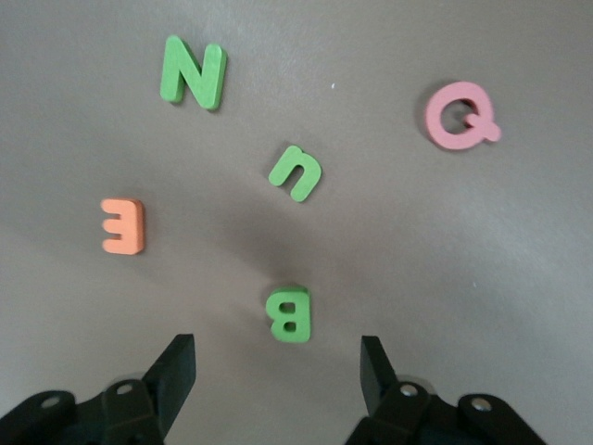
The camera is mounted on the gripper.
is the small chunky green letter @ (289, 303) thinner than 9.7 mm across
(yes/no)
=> No.
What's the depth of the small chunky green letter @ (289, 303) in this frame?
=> 213 mm.
